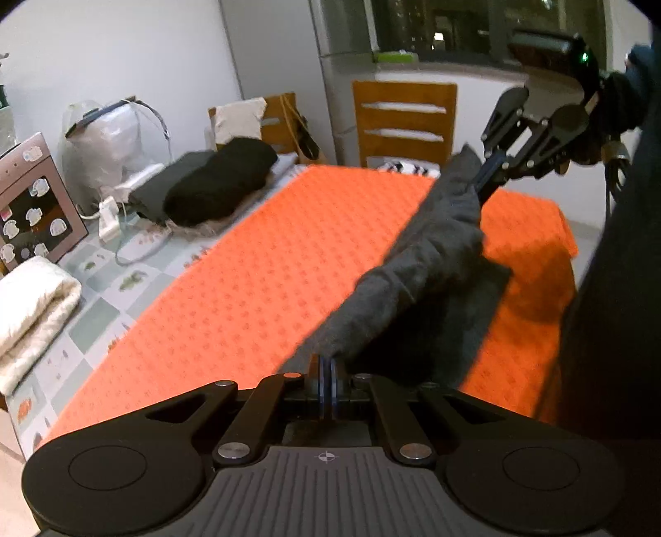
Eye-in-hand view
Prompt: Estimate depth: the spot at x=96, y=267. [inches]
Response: 19.2

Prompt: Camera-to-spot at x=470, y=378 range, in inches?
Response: 9.7

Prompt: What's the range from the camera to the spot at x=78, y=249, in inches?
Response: 22.1

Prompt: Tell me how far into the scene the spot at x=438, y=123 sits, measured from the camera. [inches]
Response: 38.1

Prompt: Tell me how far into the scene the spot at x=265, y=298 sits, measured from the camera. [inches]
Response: 14.1

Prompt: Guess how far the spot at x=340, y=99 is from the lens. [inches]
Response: 46.5

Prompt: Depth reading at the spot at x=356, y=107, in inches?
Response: 42.4

